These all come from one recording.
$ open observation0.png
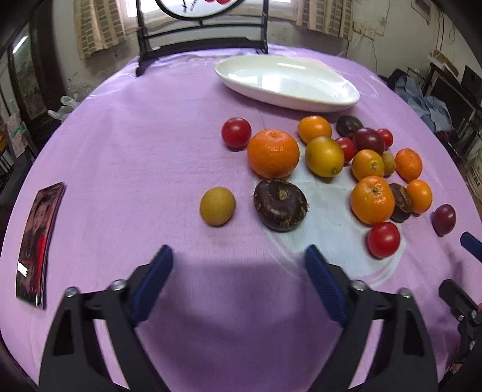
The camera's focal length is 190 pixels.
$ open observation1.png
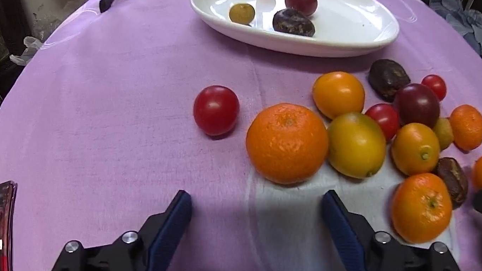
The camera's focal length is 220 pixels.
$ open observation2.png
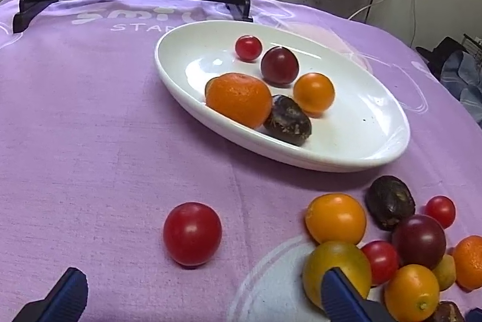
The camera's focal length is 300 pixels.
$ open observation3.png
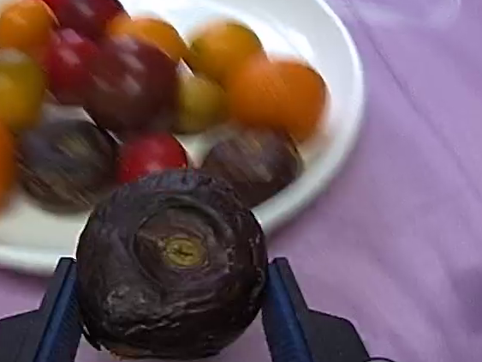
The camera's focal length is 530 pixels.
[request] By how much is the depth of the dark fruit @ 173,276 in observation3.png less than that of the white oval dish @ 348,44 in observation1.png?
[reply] 1.7 inches.
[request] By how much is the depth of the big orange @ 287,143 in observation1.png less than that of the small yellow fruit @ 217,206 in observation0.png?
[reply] 0.8 inches.
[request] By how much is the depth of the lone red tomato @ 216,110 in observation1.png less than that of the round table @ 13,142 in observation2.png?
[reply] 2.5 inches.
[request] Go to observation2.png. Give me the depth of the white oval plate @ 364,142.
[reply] 9.8 inches.
